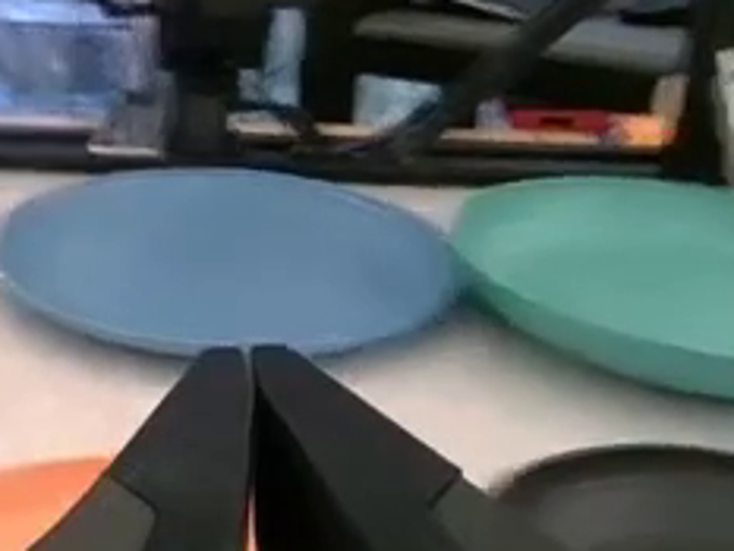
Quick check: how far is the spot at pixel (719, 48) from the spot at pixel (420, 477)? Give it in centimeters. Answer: 73.2 centimeters
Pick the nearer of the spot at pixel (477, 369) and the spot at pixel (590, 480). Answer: the spot at pixel (590, 480)
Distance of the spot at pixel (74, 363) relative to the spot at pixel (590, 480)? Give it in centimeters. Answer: 22.8 centimeters
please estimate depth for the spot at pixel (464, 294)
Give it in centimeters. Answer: 58.6 centimeters
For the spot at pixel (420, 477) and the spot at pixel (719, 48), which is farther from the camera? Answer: the spot at pixel (719, 48)
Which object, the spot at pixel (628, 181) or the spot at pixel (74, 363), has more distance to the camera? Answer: the spot at pixel (628, 181)
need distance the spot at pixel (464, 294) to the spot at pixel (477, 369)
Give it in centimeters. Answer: 8.3 centimeters
